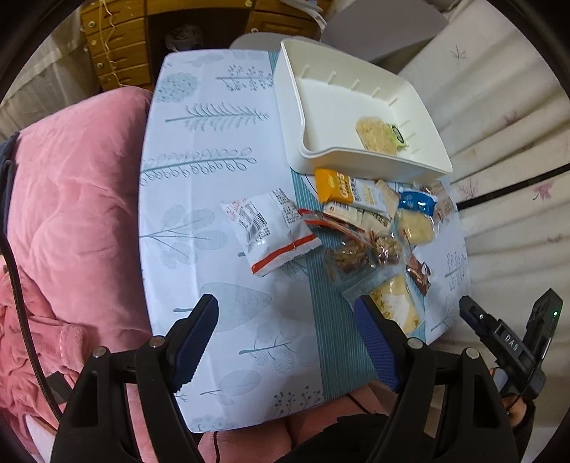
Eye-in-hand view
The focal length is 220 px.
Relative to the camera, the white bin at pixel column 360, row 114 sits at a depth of 379 mm.
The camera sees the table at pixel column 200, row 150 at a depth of 271 mm.
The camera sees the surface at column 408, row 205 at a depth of 339 mm.
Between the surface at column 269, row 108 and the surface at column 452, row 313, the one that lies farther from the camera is the surface at column 452, row 313.
